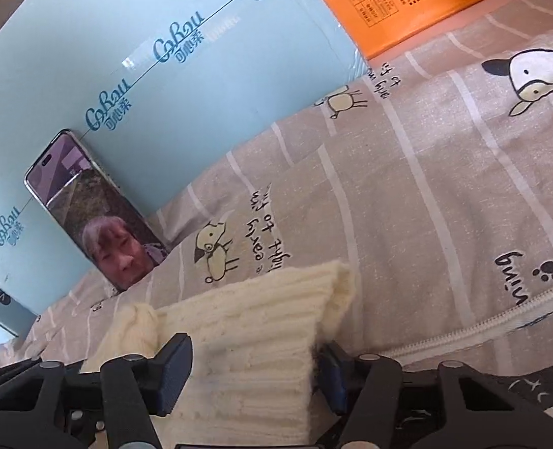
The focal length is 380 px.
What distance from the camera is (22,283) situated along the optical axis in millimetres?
364

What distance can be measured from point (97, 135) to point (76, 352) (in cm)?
21.1

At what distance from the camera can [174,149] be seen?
0.336m

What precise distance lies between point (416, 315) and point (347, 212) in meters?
0.080

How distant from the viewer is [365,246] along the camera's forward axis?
18.5 cm

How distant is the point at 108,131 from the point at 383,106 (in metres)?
0.238

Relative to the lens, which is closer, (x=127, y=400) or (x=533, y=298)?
(x=127, y=400)

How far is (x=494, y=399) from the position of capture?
0.227 ft

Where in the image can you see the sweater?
[250,319]

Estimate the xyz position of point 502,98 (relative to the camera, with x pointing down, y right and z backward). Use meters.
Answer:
(-0.073, 0.130, -0.181)

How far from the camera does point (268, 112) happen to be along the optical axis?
1.113ft

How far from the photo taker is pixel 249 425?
0.113 m

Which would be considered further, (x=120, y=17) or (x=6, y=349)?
(x=6, y=349)

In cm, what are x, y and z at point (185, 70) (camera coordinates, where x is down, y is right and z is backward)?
(-13.6, -7.7, -30.7)

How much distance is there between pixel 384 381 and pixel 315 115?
10.15 inches

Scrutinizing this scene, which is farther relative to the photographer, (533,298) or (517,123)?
(517,123)

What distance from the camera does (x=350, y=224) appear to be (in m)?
0.201

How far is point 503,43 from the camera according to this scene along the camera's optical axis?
240 millimetres
